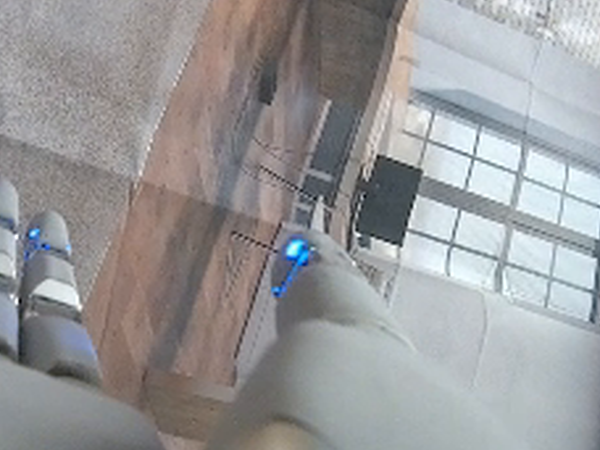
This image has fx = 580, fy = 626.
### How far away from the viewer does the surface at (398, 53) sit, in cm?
~65.5cm

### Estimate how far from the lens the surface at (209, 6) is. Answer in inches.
~21.5in

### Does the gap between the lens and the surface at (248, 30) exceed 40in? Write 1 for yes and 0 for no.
0

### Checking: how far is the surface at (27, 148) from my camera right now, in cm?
~45.5cm

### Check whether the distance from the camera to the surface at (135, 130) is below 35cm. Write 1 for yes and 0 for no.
0

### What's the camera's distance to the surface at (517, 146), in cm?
~73.6cm

